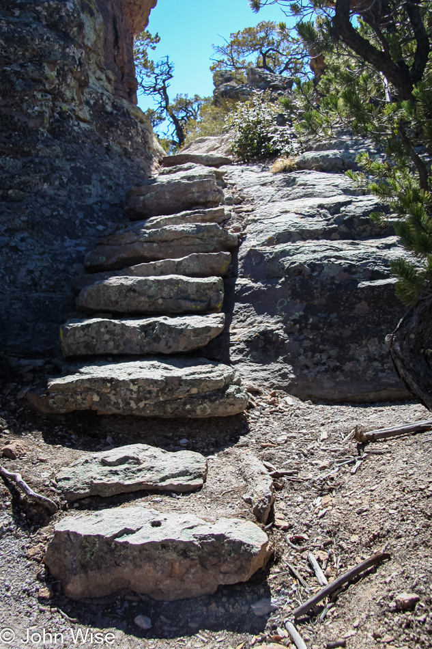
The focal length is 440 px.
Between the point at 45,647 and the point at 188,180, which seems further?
the point at 188,180

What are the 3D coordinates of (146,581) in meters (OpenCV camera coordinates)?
(-0.42, 1.55, 2.67)

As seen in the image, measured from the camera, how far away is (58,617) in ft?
8.39

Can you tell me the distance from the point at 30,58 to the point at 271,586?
277 inches

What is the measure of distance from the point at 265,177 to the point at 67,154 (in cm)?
328

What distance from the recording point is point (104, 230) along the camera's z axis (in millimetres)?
6562

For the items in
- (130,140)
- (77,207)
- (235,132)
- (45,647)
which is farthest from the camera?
(235,132)

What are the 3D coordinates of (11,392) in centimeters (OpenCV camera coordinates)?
(-206, 68, 446)

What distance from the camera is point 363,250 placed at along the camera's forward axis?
525cm

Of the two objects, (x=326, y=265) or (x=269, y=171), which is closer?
(x=326, y=265)

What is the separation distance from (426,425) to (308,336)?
1.63m

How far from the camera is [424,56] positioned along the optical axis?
3275 mm

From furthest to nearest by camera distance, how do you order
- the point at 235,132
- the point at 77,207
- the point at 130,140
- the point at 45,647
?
1. the point at 235,132
2. the point at 130,140
3. the point at 77,207
4. the point at 45,647

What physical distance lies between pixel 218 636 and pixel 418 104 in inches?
134

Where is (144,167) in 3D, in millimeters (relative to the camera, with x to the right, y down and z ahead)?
(-1312, -2881, 8117)

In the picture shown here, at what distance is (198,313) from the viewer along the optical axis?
511 cm

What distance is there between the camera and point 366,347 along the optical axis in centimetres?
473

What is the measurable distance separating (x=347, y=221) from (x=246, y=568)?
14.5 feet

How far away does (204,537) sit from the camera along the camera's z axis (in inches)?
108

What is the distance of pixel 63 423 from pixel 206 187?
4.09 metres

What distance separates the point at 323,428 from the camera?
4.20 m

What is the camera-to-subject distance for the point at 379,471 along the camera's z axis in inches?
131
